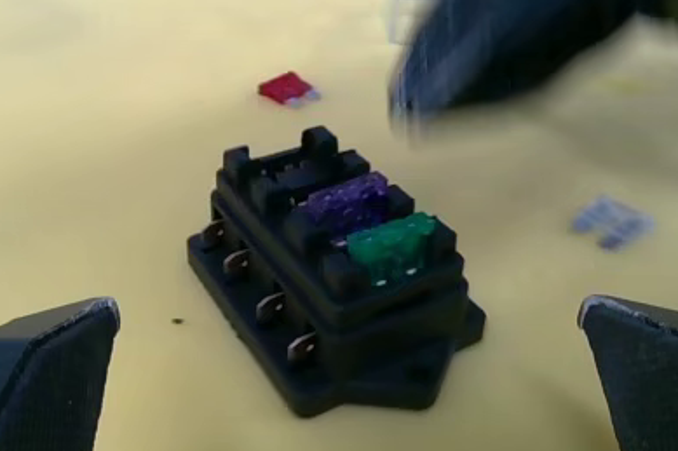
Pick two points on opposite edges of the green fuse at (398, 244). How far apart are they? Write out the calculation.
Real size ≈ 1.2 cm
Opposite edges: (391, 222), (408, 275)
Apparent size = sqrt((408 - 391)^2 + (275 - 222)^2) = 56 px
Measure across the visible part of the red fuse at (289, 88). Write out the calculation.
Real size ≈ 1.9 cm
Opposite edges: (263, 97), (308, 83)
Apparent size = sqrt((308 - 263)^2 + (97 - 83)^2) = 47 px
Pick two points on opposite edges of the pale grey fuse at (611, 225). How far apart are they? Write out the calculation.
Real size ≈ 1.8 cm
Opposite edges: (581, 210), (637, 238)
Apparent size = sqrt((637 - 581)^2 + (238 - 210)^2) = 63 px
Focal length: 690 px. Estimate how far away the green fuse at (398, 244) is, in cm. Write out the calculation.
Depth = focal length * real size / apparent size = 690 * 1.2 / 56 = 14.8 cm
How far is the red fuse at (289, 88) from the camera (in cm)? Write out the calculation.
Depth = focal length * real size / apparent size = 690 * 1.9 / 47 = 27.9 cm
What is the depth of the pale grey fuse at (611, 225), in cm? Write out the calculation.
Depth = focal length * real size / apparent size = 690 * 1.8 / 63 = 19.7 cm
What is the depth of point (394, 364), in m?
0.155
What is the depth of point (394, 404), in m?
0.154
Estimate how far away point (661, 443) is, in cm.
8.2
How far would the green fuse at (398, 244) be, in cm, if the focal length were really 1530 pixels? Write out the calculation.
Depth = focal length * real size / apparent size = 1530 * 1.2 / 56 = 32.8 cm
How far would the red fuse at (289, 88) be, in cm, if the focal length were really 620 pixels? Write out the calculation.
Depth = focal length * real size / apparent size = 620 * 1.9 / 47 = 25.1 cm
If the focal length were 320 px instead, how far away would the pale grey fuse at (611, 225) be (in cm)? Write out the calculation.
Depth = focal length * real size / apparent size = 320 * 1.8 / 63 = 9.1 cm
